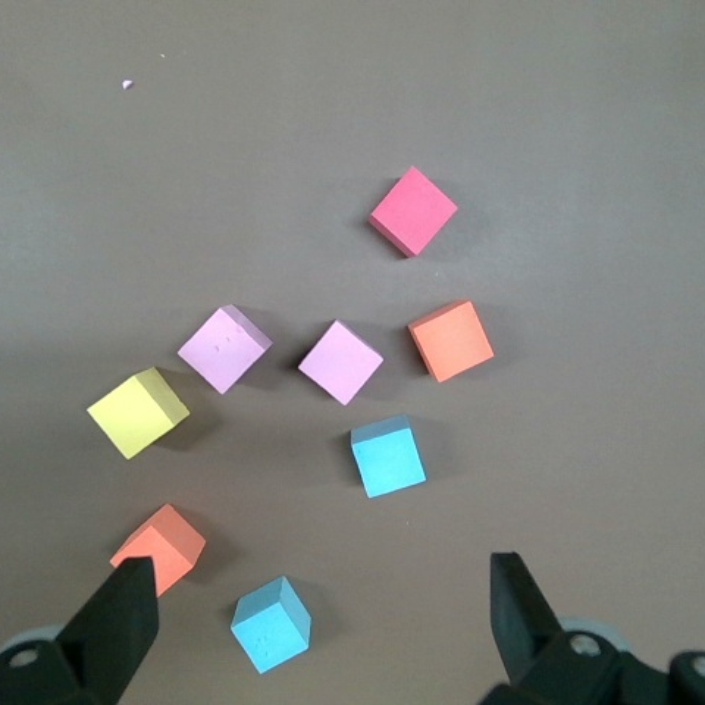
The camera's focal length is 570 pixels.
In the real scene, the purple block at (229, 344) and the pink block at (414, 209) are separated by 0.218 meters, point to point.
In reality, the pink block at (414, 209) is 0.058 meters wide.
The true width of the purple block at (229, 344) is 0.068 meters.
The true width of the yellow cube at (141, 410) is 0.076 meters.
